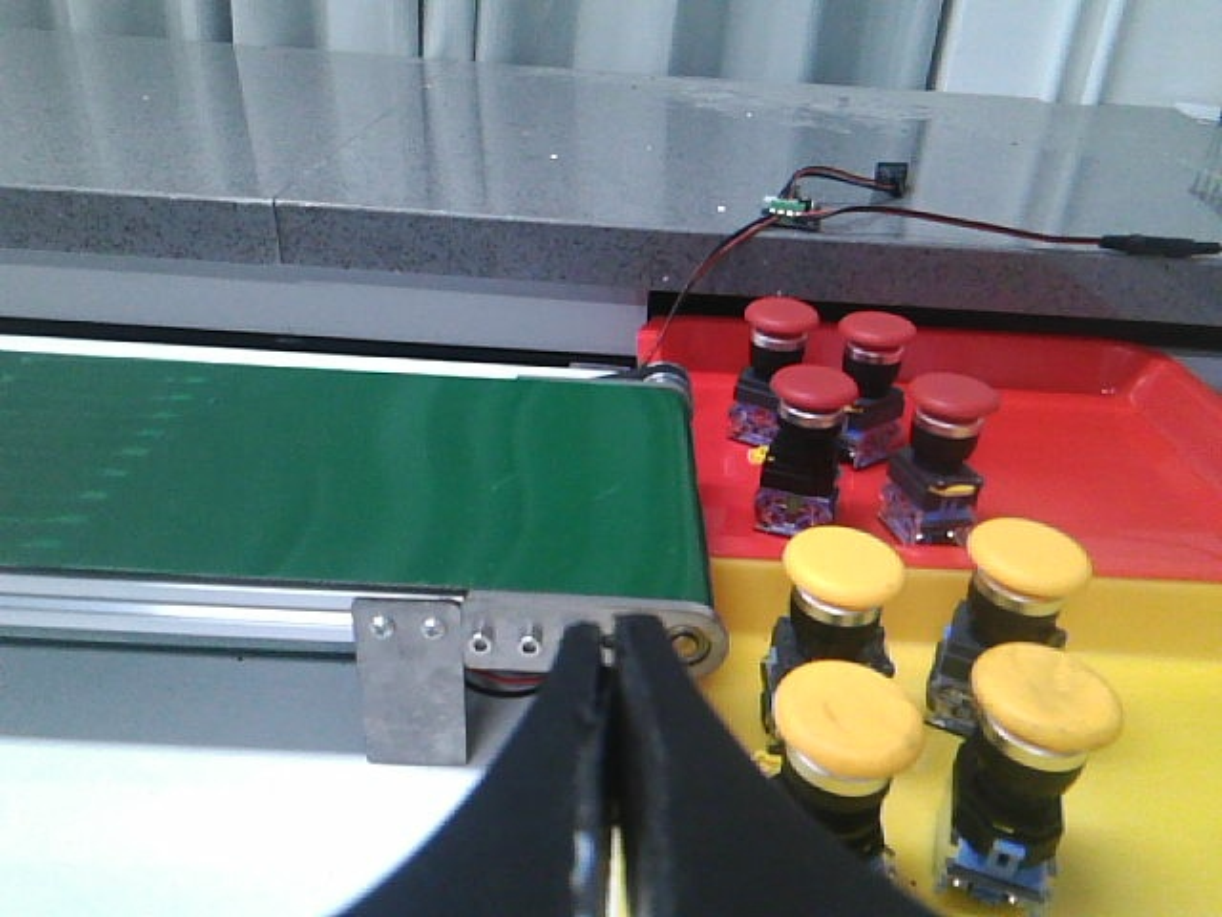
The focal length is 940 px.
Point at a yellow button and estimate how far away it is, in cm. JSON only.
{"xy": [837, 564], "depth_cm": 29.5}
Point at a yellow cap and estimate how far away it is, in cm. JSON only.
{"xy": [1033, 688], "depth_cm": 25.3}
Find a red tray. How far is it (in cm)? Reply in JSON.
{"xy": [1100, 444], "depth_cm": 53.8}
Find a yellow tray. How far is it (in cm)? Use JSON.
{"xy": [1142, 807], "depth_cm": 31.5}
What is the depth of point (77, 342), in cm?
58.6
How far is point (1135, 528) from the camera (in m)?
0.461
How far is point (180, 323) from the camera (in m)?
0.596
